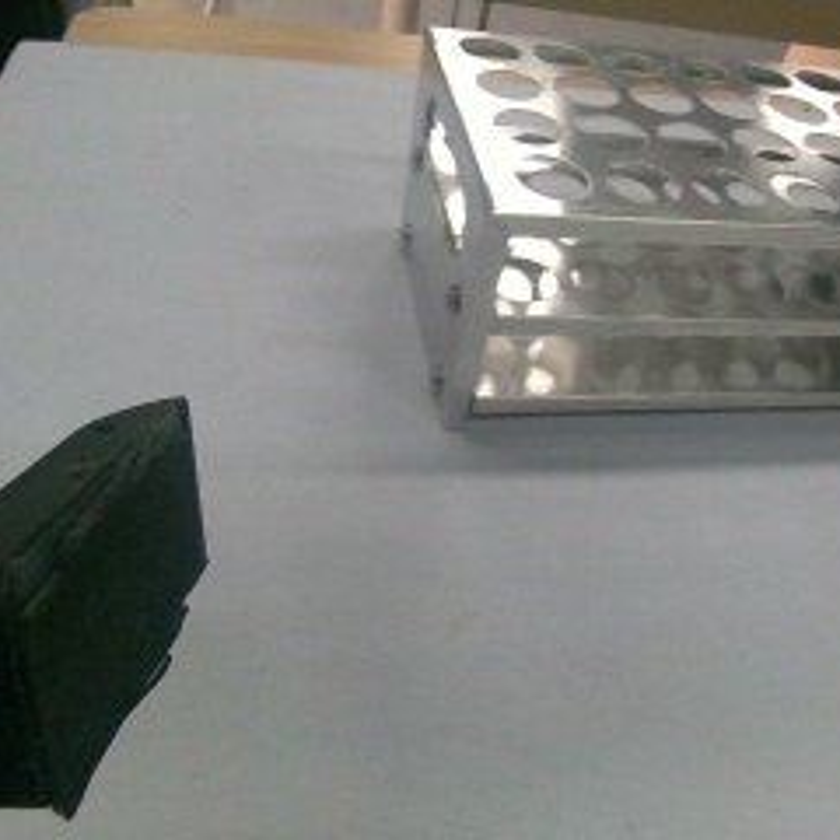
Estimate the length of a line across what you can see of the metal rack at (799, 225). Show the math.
Physical size ≈ 11.2 cm
Edges: (801, 71), (801, 407)
Size in pixels = 407 - 71 = 336 px
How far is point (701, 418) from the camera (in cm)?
24.2
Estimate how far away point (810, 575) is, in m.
0.207
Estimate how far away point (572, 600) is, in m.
0.190
